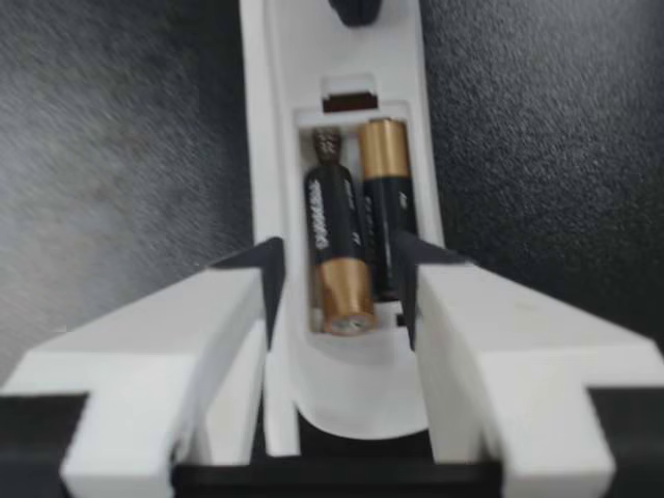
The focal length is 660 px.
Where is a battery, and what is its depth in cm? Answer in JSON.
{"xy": [384, 137], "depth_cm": 18.1}
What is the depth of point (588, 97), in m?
0.21
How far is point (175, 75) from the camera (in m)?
0.21
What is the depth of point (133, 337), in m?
0.07
